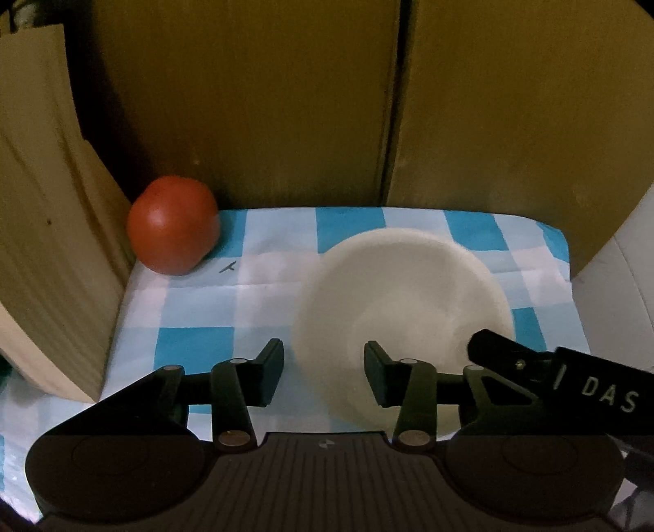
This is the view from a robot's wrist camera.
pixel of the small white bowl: x=405, y=295
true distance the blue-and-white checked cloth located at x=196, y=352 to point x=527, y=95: 0.286 m.
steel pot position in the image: Can't see any steel pot.
